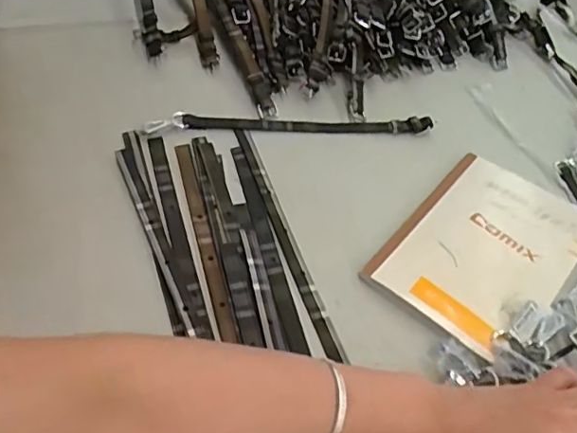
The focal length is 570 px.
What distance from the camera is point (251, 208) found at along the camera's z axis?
0.56 m

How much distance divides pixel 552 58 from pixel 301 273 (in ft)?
1.54

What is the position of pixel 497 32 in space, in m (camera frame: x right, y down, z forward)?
(0.275, -0.241, 0.733)

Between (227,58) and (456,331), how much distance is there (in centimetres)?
40.4

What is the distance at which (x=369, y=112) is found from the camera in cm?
65.8

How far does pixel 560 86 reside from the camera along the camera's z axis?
70.2 centimetres

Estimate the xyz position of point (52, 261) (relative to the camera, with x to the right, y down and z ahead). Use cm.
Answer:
(-23.0, 4.3, 55.7)

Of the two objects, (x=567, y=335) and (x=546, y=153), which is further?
(x=546, y=153)

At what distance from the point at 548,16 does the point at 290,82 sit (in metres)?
0.40

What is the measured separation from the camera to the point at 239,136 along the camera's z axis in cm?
61.8

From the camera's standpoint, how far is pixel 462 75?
711mm

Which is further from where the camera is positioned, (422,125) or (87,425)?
(422,125)

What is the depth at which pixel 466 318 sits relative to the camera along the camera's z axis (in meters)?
0.51

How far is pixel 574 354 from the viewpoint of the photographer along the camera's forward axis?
1.616ft

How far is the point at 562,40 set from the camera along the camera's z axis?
755mm

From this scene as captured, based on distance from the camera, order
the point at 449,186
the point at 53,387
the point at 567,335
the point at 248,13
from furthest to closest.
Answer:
the point at 248,13 > the point at 449,186 > the point at 567,335 > the point at 53,387

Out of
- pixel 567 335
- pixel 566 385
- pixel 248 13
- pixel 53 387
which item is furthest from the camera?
pixel 248 13

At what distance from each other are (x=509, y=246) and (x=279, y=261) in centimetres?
22.3

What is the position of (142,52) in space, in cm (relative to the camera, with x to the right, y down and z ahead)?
(-18.2, -20.5, 70.3)

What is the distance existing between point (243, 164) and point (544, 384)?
0.35 m

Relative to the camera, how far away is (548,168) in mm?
621

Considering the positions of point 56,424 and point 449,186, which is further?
point 449,186

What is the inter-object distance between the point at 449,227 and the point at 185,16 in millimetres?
420
